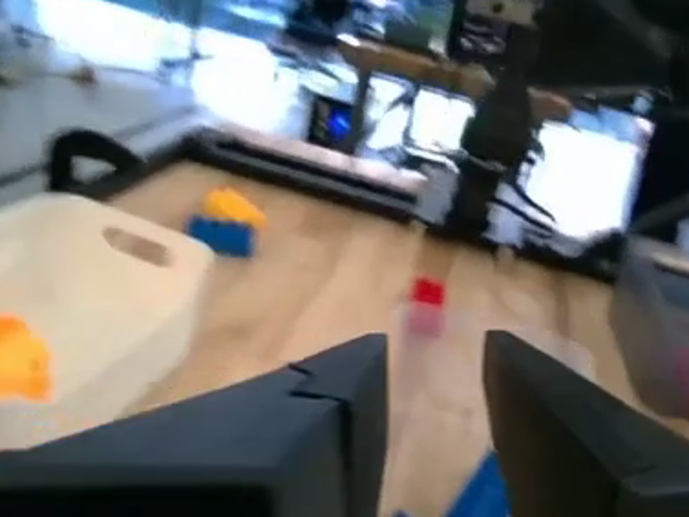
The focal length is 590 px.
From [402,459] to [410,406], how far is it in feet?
0.18

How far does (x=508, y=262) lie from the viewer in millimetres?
688

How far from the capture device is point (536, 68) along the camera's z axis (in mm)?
277

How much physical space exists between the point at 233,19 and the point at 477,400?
14.365 ft

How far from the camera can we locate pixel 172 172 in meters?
0.73

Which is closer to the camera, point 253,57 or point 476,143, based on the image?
point 476,143

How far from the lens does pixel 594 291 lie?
2.189 ft

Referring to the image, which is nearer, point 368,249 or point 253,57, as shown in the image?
point 368,249

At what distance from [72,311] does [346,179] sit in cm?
41.8

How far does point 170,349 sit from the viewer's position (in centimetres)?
40.4

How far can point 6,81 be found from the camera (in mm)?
3468

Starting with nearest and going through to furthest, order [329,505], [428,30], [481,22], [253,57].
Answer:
[329,505], [481,22], [428,30], [253,57]

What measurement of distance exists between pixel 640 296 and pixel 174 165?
0.55m

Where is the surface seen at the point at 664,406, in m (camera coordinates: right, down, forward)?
(0.271, 0.125, 0.482)

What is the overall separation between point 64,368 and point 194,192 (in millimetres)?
323

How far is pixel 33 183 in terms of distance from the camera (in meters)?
2.48

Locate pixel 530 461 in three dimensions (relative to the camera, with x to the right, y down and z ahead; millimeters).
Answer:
(25, 27, 79)

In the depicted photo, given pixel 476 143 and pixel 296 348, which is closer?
pixel 296 348

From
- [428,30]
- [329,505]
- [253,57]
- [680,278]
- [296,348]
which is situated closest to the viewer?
[329,505]

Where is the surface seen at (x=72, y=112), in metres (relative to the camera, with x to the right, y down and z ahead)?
(-1.457, -0.787, 3.261)

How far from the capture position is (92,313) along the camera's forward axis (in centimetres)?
45.0

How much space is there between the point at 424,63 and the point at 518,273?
141.1cm

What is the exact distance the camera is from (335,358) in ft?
0.30
